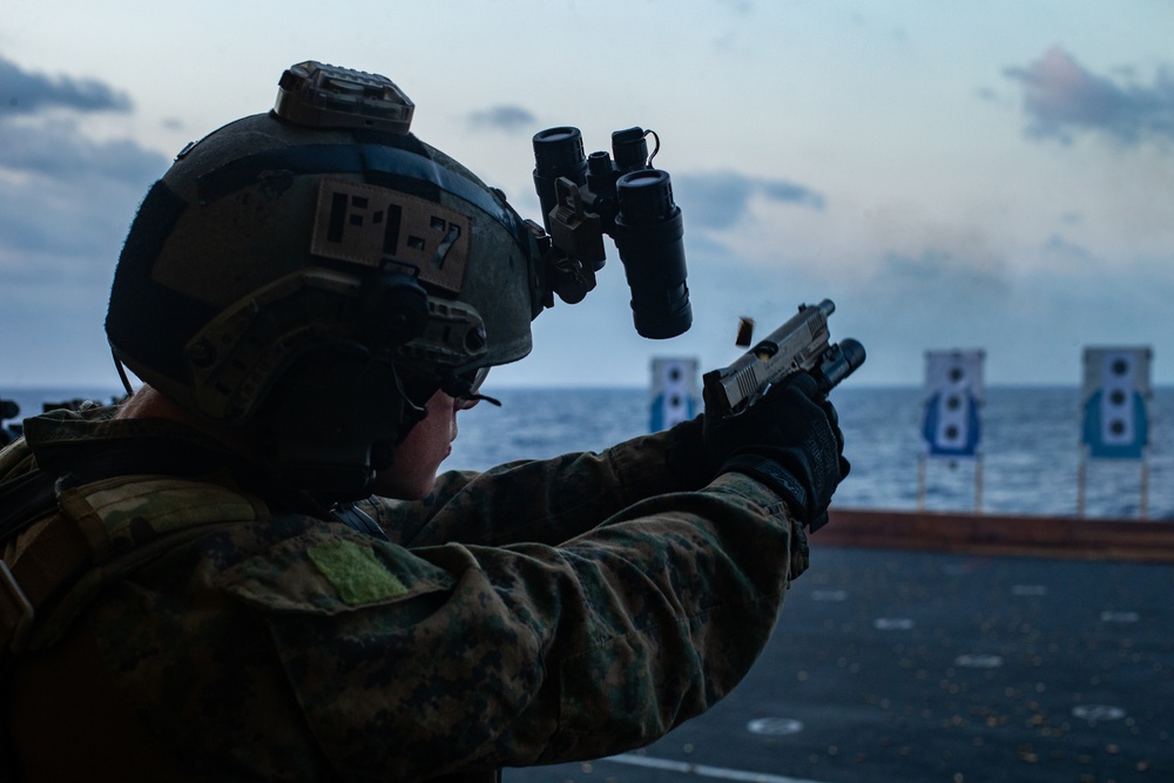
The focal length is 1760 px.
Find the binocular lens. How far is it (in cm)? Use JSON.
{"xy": [653, 254], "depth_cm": 124.0}
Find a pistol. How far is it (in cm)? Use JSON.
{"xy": [784, 360], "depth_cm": 141.7}
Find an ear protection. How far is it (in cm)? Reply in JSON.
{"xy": [349, 397], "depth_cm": 110.1}
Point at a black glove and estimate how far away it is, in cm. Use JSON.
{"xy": [784, 446], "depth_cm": 128.2}
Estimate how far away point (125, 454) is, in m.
1.090
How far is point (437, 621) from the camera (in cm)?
102.6
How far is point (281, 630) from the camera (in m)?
0.999
